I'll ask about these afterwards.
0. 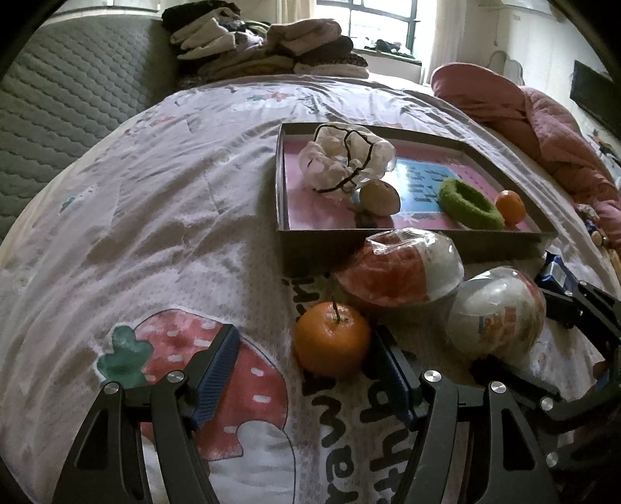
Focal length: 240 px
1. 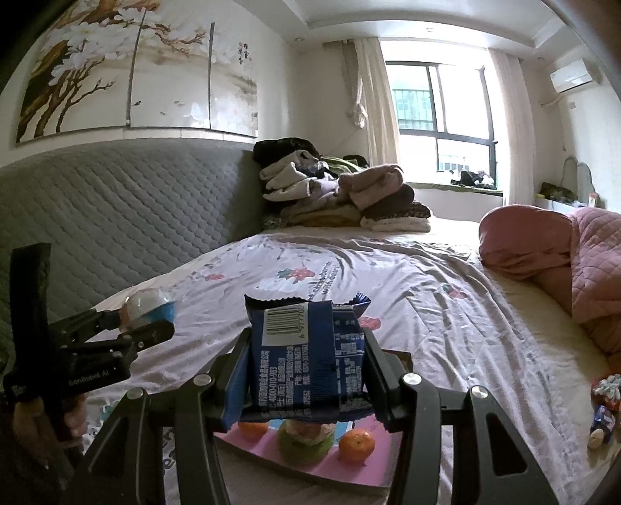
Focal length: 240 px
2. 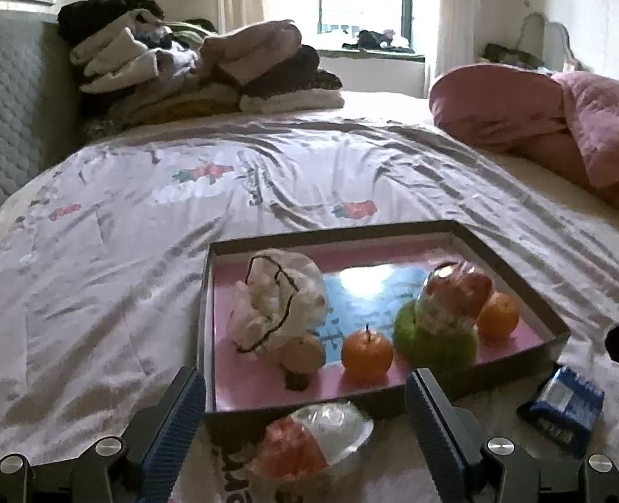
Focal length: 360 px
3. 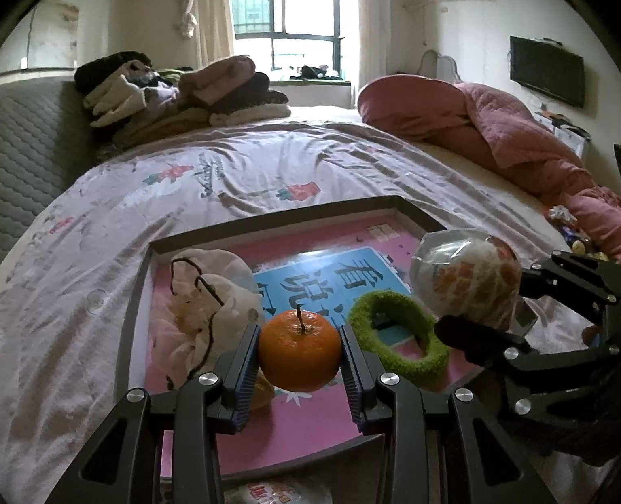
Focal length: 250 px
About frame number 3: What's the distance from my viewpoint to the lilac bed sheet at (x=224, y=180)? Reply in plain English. The camera is 40 centimetres from the lilac bed sheet at (x=224, y=180).
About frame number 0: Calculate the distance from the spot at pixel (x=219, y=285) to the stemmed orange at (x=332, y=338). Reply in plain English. ~9 centimetres
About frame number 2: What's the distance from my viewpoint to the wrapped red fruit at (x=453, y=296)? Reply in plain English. That's 25 centimetres.
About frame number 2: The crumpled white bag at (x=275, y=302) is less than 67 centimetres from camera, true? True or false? True.
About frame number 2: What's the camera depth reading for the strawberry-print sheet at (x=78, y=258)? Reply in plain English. I'd say 41 centimetres.
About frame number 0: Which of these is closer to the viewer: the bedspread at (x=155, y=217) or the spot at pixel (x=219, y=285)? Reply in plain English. Going with the spot at pixel (x=219, y=285).
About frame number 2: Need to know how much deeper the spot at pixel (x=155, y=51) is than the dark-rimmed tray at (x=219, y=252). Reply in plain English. 68 centimetres behind.
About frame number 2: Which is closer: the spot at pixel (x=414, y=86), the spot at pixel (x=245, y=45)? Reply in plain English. The spot at pixel (x=245, y=45) is the nearer one.
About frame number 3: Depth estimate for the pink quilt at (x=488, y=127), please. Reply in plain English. Depth: 52 centimetres.
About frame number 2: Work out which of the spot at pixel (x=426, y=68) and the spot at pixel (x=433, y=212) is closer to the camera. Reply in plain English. The spot at pixel (x=433, y=212) is closest.
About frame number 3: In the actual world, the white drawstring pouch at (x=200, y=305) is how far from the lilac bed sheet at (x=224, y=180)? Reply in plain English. 32 centimetres or so.
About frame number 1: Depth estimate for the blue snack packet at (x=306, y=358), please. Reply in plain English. About 10 centimetres from the camera.
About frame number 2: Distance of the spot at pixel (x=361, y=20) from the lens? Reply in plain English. About 306 centimetres from the camera.
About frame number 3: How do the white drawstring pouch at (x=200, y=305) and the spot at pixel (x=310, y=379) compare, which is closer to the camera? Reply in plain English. I'd say the spot at pixel (x=310, y=379).
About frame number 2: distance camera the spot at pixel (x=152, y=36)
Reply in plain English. The spot at pixel (x=152, y=36) sits about 113 centimetres away.
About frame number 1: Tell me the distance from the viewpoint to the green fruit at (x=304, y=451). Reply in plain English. I'd estimate 21 centimetres.
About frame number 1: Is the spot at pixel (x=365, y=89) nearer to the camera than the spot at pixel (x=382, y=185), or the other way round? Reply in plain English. That would be the spot at pixel (x=382, y=185).
